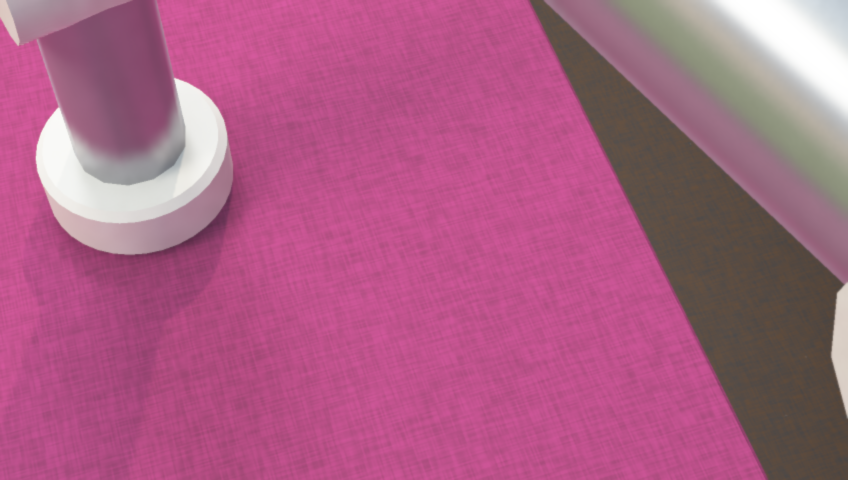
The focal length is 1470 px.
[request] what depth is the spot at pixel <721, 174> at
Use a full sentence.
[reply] Relative to the camera, the spot at pixel <721, 174> sits at a depth of 179.9 centimeters.
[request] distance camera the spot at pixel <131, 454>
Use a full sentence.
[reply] The camera is separated from the spot at pixel <131, 454> by 67.7 centimeters.
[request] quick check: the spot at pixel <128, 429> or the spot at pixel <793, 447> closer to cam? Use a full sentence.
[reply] Comparing the spot at pixel <128, 429> with the spot at pixel <793, 447>, the nearer to the camera is the spot at pixel <128, 429>.
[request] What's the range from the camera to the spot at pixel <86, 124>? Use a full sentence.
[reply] From the lens, the spot at pixel <86, 124> is about 68.5 centimeters away.
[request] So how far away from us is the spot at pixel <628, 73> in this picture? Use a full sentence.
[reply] From the viewpoint of this photo, the spot at pixel <628, 73> is 28.2 centimeters away.
